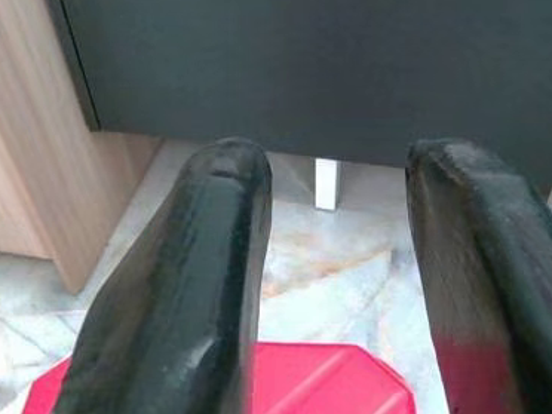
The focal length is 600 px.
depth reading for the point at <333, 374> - 425 mm
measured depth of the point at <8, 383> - 920 mm
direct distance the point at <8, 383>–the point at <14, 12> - 532 mm
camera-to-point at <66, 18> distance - 806 mm
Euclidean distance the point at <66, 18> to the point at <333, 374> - 620 mm
